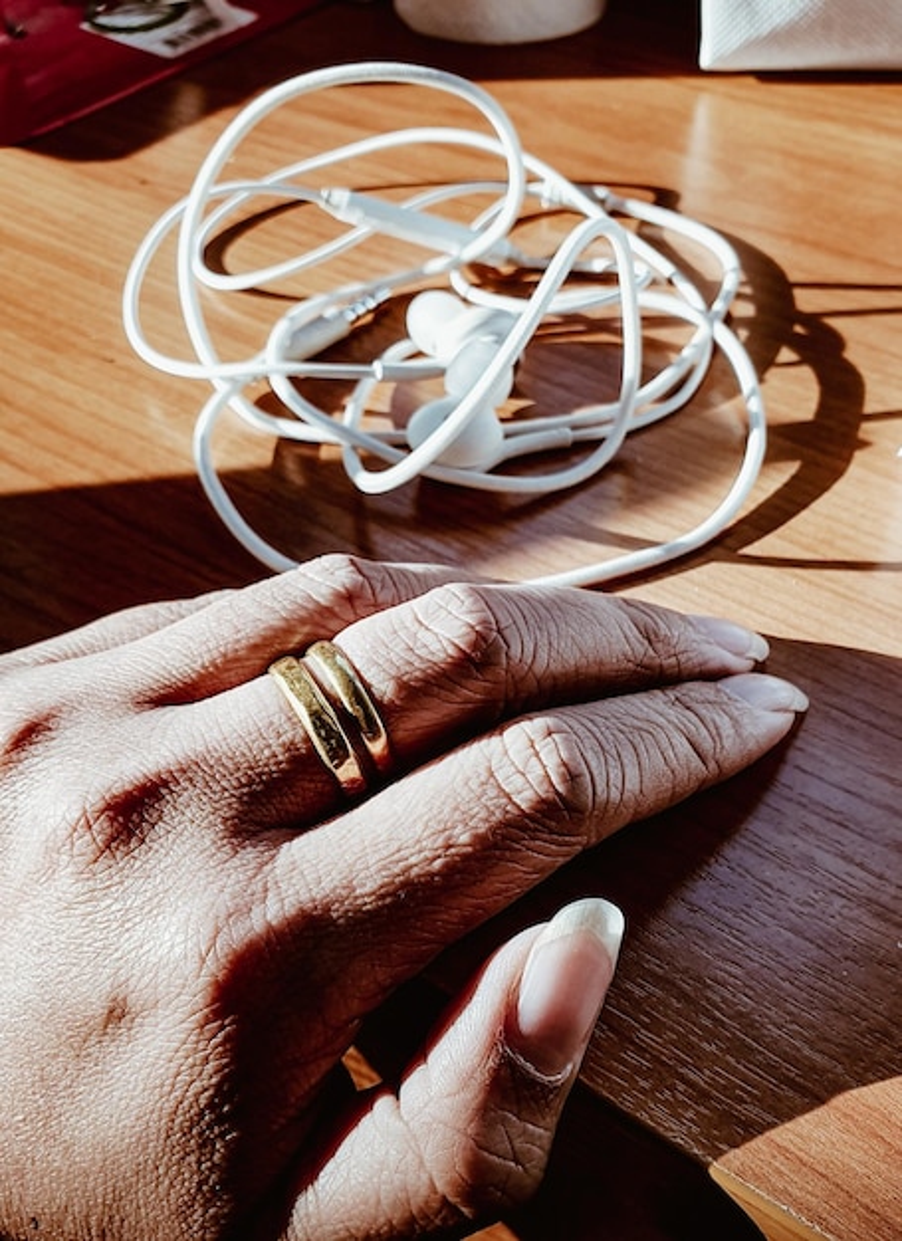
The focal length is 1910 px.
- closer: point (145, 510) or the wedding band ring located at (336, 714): wedding band ring located at (336, 714)
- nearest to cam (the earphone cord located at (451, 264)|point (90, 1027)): point (90, 1027)
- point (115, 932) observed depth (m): 0.23
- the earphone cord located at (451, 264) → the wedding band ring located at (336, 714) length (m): 0.13
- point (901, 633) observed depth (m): 0.28
